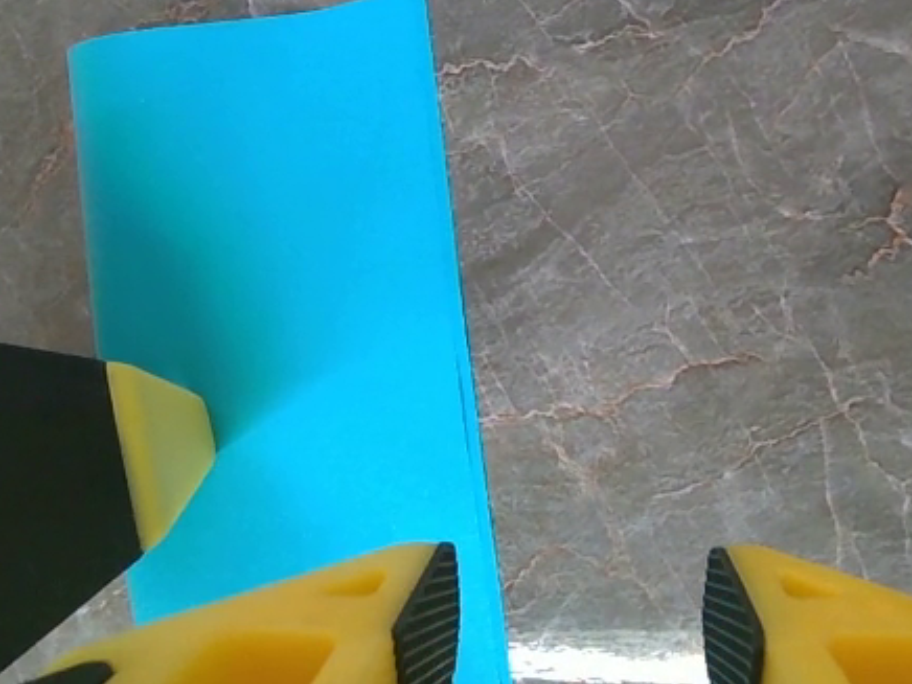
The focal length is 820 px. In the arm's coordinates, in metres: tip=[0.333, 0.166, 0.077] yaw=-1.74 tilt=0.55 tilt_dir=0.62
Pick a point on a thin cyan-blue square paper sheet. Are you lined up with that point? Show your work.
Thin cyan-blue square paper sheet: at (275, 262)
Going straight down, the gripper lands at: (716, 441)
Offset right in the picture: about -0.100 m
Offset up in the picture: about 0.031 m
Picture right, in the arm's axes = (cos(yaw), sin(yaw)) = (cos(-1.74), sin(-1.74)) = (-0.168, -0.986)
Picture up, in the arm's axes = (-sin(yaw), cos(yaw)) = (0.986, -0.168)
Move = offset right * picture right + offset up * picture up = -0.100 * (-0.168, -0.986) + 0.031 * (0.986, -0.168) = (0.047, 0.093) m
Goal = tip + move = (0.333, 0.166) + (0.047, 0.093) = (0.380, 0.259) m
Distance to move = sqrt(0.047^2 + 0.093^2) = 0.104 m
Lined up (within 0.02 m)? 0.104 >= 0.02, so no
